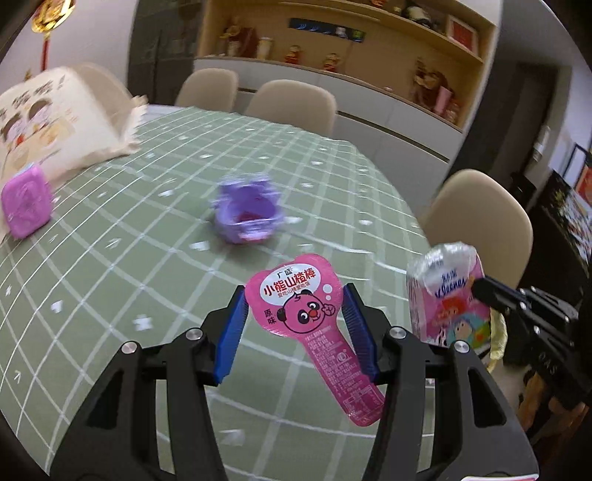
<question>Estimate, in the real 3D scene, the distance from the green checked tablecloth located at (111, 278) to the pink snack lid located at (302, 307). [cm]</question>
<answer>18.3 cm.</answer>
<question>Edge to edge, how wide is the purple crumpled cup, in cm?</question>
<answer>6.8 cm.</answer>
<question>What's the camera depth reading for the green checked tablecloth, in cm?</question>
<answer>16.0 cm.</answer>
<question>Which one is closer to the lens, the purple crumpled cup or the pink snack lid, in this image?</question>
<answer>The pink snack lid.</answer>
